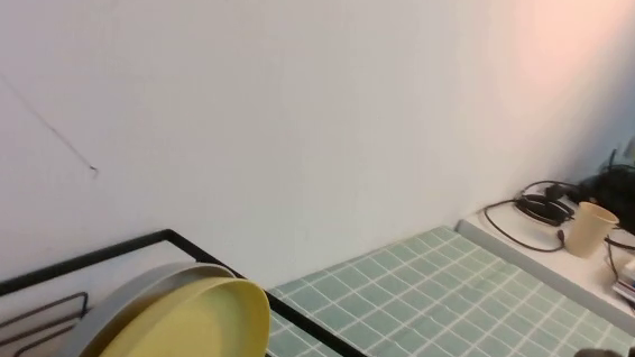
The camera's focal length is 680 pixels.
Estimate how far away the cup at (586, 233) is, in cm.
117.1
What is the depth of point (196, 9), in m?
0.508
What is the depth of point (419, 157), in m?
0.923
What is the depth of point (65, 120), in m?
0.465
